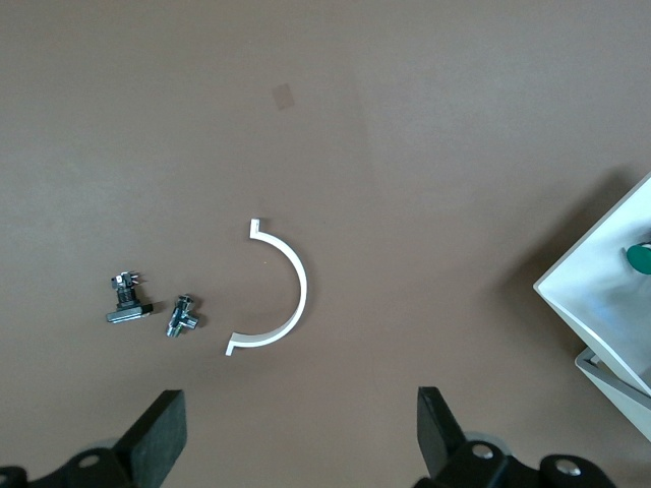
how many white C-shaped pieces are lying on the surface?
Just one.
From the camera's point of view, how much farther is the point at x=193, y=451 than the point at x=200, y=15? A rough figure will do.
My estimate is 8 centimeters.
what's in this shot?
A plain brownish-grey surface with a white curved piece, two small dark and metallic fittings, part of a white container holding something green at the right, and black gripper fingers along the bottom edge.
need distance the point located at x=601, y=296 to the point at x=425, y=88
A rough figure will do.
Estimated: 36 centimeters.
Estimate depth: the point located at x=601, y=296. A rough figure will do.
The camera is 52 centimeters from the point located at x=601, y=296.
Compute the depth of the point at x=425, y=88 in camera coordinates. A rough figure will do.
Roughly 53 centimeters.
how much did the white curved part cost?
Can't tell its price from the photo.
